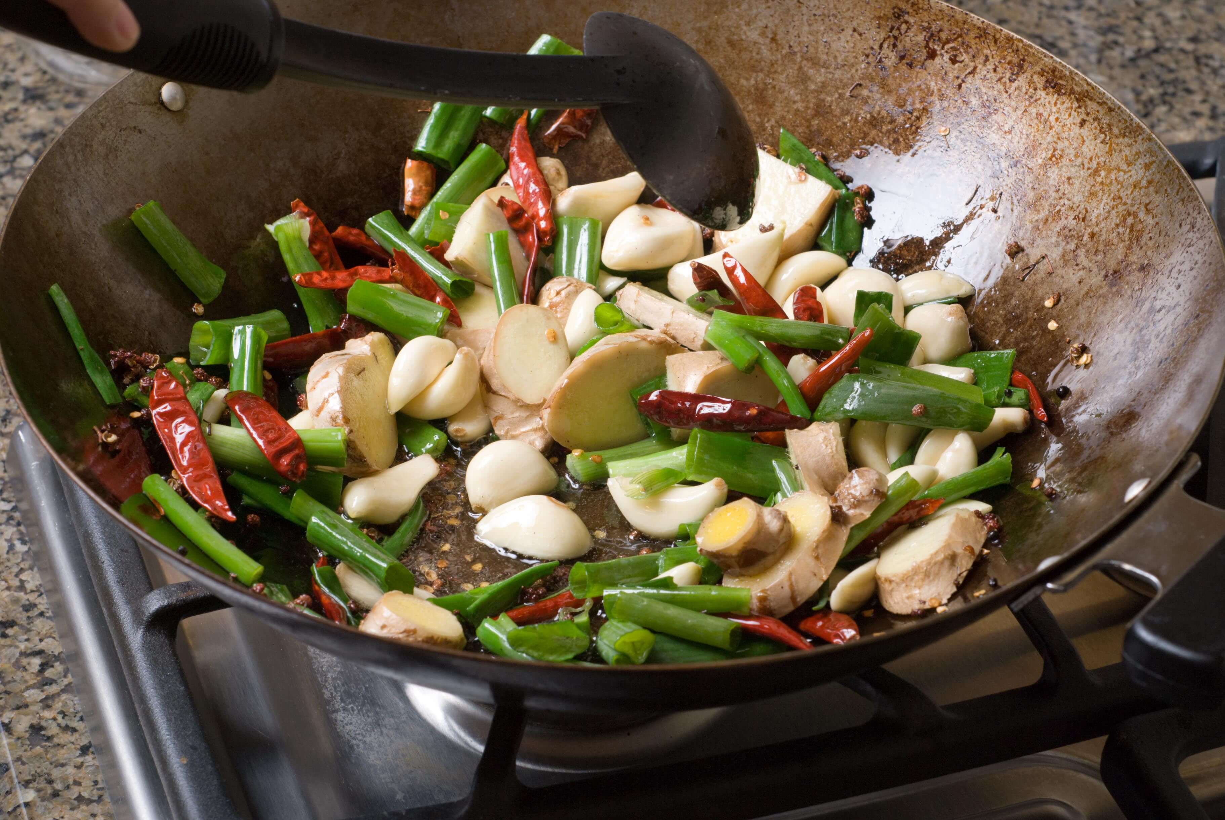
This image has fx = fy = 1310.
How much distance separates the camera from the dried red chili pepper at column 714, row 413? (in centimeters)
Around 37.0 cm.
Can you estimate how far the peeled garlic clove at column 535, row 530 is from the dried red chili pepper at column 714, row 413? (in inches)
Straight line: 2.4 in.
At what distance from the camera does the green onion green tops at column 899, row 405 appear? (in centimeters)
Looks like 36.4 cm.
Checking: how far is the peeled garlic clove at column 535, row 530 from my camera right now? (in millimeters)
360 mm or so.
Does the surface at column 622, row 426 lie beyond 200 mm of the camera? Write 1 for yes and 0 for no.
1
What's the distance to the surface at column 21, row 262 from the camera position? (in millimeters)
About 344 mm from the camera.
